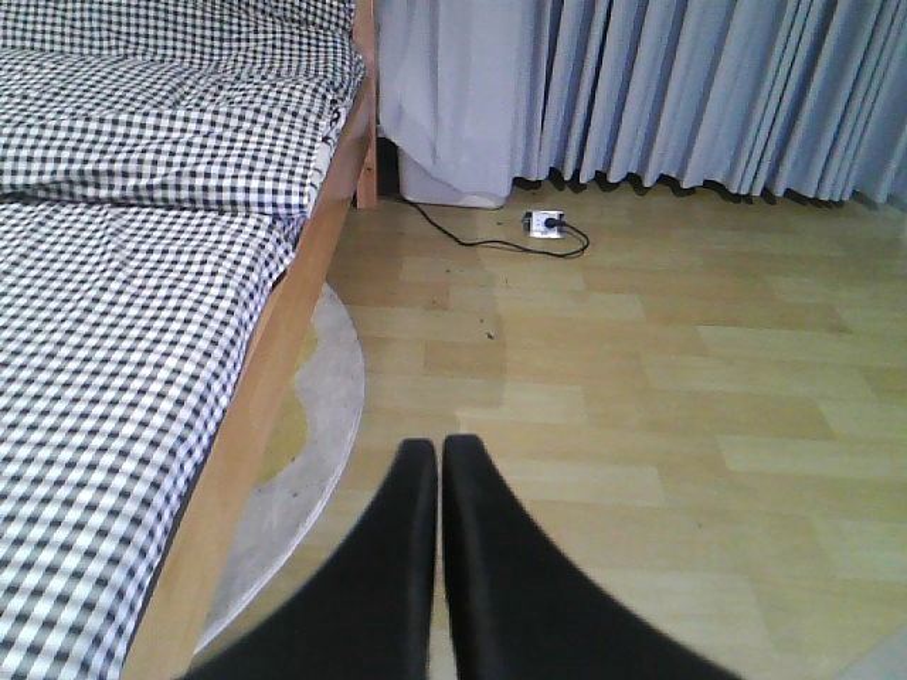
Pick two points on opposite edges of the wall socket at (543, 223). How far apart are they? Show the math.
Real size ≈ 10.7 cm
Edges: (523, 223), (559, 223)
Size in the image = 559 - 523 = 36 px
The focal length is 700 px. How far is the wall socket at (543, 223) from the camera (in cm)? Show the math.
Depth = focal length * real size / size in the image = 700 * 10.7 / 36 = 208.1 cm
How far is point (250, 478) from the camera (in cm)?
94.6
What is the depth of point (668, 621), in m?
1.10
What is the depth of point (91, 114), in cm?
112.7
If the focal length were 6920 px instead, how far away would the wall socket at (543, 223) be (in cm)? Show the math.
Depth = focal length * real size / size in the image = 6920 * 10.7 / 36 = 2056.8 cm
